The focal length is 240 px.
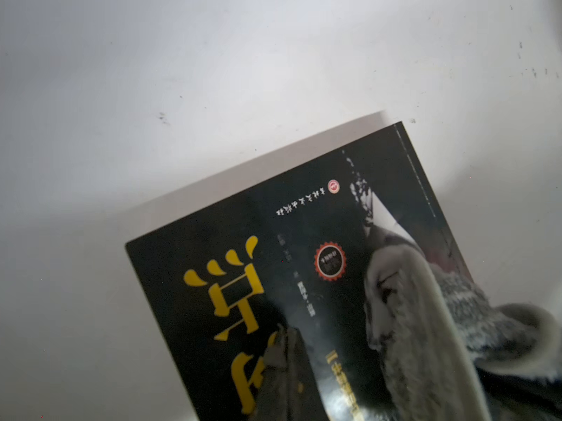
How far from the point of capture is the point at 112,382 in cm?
9.0

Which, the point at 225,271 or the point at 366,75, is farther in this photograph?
the point at 366,75

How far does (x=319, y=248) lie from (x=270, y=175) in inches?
1.63

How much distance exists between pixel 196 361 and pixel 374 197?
10.6 cm

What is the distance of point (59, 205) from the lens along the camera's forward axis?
0.302ft

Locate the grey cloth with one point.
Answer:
(416, 328)

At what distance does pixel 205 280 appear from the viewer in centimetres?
9.7

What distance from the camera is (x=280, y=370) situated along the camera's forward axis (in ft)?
0.242

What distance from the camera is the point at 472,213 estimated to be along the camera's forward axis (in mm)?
150

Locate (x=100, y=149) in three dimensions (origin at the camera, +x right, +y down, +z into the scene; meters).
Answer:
(-0.074, -0.023, 0.098)

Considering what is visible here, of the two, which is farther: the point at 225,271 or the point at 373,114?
the point at 373,114

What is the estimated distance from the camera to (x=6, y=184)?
89 millimetres

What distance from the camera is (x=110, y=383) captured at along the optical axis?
90 millimetres

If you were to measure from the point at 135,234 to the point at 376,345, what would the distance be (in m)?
0.112

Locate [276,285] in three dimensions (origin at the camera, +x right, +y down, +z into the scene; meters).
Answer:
(-0.002, 0.030, 0.102)

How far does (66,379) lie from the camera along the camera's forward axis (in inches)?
3.42

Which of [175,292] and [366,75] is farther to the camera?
[366,75]

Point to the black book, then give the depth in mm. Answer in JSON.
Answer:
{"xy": [240, 233], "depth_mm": 103}

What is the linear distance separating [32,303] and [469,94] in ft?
0.845
